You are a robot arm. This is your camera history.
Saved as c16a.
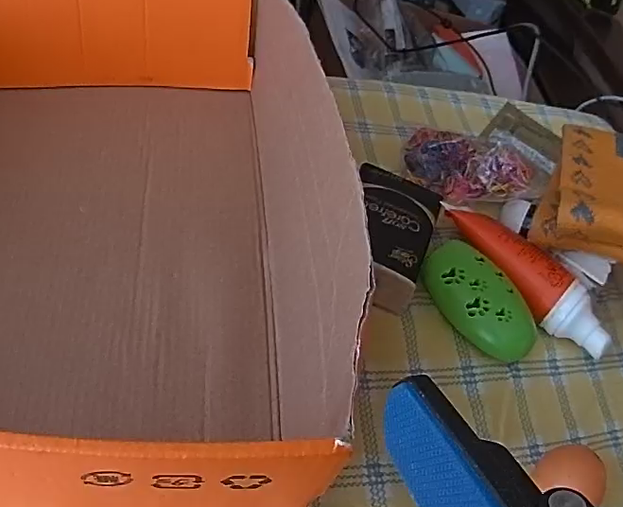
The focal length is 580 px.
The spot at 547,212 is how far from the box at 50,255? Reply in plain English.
The direct distance between the box at 50,255 and the spot at 547,212 works out to 27.1cm.
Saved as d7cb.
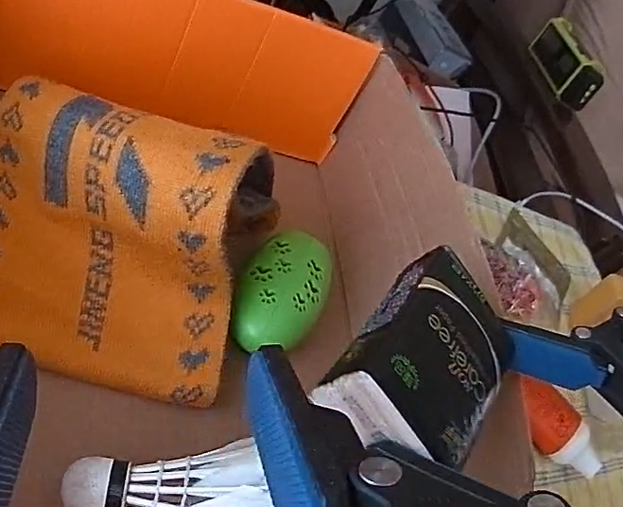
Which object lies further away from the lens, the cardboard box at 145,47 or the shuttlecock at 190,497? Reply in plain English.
From the camera's viewpoint, the farther of the cardboard box at 145,47 and the shuttlecock at 190,497 is the cardboard box.
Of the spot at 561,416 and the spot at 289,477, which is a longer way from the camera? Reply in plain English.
Of the spot at 561,416 and the spot at 289,477, the more remote from the camera is the spot at 561,416.
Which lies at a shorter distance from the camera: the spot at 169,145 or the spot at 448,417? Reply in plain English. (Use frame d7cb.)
Between the spot at 169,145 and the spot at 448,417, the lens is nearest to the spot at 448,417.
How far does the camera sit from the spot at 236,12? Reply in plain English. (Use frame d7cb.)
The spot at 236,12 is at a depth of 29.1cm.
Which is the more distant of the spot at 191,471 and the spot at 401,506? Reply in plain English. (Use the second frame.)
As for the spot at 191,471 and the spot at 401,506, the farther away is the spot at 191,471.
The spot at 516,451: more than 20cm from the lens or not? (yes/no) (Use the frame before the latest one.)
yes
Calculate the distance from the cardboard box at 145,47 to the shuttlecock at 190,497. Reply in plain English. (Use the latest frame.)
The Euclidean distance from the cardboard box at 145,47 to the shuttlecock at 190,497 measures 22.9cm.
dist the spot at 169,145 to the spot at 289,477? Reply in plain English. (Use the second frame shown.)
The Euclidean distance from the spot at 169,145 to the spot at 289,477 measures 16.9cm.
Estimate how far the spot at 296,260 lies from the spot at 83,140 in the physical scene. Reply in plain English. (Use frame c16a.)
As the crow flies, the spot at 83,140 to the spot at 296,260 is 16.7cm.
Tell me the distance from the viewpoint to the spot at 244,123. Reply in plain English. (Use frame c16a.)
Looking through the camera, the spot at 244,123 is about 37.0cm away.
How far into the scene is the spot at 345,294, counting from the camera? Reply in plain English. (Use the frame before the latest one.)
Relative to the camera, the spot at 345,294 sits at a depth of 20.4cm.
